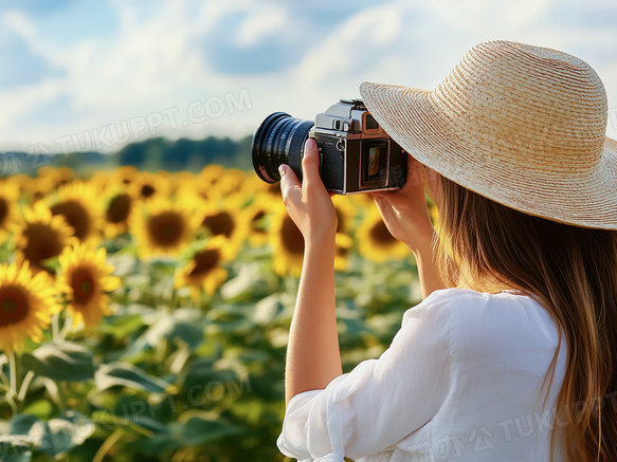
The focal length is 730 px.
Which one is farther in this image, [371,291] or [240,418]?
[371,291]

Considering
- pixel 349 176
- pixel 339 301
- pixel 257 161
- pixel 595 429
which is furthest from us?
pixel 339 301

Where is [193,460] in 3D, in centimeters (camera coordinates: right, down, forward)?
(-38, 76, 242)

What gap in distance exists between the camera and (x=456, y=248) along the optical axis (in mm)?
1107

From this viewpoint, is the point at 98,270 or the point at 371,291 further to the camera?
the point at 371,291

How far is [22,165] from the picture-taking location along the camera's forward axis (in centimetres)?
388

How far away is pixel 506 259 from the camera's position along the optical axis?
42.1 inches

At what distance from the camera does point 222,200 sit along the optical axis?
3799 millimetres

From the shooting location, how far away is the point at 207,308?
3.12 metres

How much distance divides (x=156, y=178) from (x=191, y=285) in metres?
1.65

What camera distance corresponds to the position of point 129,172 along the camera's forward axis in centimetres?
430

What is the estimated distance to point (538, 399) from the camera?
987 millimetres

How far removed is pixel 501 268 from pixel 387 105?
1.12 feet

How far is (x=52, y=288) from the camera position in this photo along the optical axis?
6.28ft

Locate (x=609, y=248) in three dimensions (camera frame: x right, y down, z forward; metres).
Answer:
(0.46, 0.03, 1.12)

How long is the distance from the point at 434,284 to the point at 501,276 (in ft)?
1.61

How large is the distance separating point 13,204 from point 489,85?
9.52ft

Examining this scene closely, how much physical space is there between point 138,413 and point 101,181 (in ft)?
7.30

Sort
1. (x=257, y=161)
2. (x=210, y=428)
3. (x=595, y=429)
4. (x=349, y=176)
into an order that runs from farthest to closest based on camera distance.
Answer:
(x=210, y=428) > (x=257, y=161) > (x=349, y=176) > (x=595, y=429)

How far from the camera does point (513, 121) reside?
1085mm

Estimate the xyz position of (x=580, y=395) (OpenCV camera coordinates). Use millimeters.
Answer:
(380, 230, 1023)

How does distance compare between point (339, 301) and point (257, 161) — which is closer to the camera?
point (257, 161)

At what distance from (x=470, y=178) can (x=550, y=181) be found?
136mm
